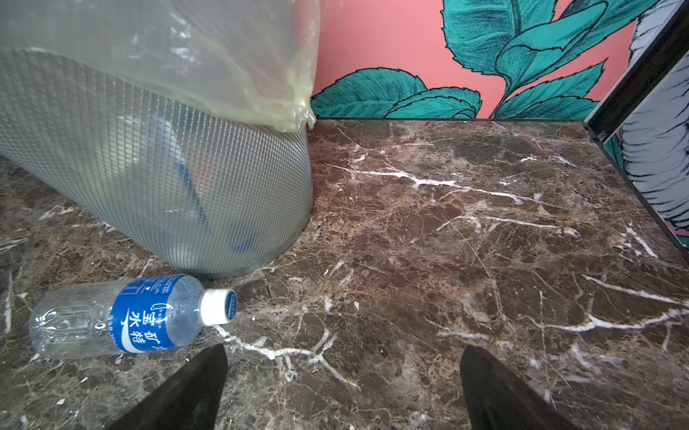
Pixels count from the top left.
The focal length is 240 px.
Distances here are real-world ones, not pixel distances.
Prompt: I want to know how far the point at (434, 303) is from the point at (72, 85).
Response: Straight line: 0.298 meters.

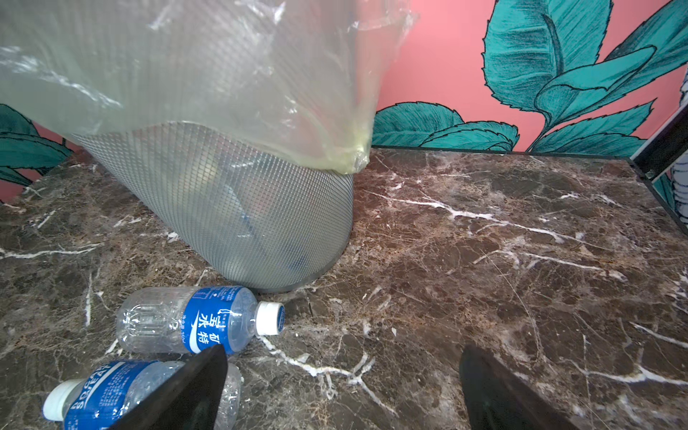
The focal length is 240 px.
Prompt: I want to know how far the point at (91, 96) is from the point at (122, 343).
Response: Straight line: 0.241 meters.

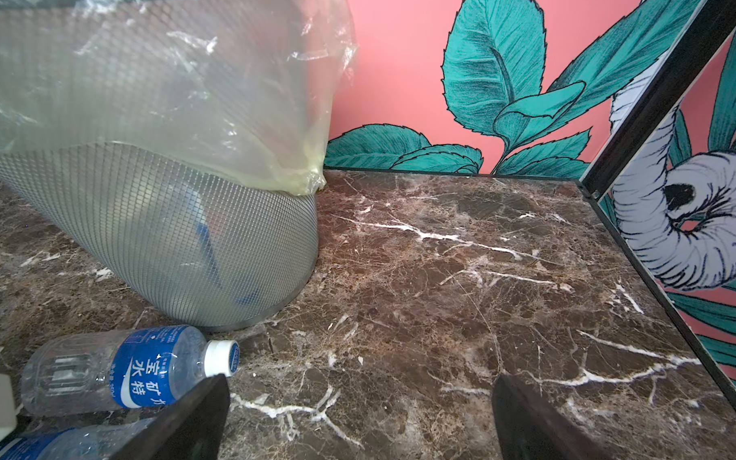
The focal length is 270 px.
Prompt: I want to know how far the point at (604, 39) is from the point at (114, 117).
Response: Straight line: 0.564 meters.

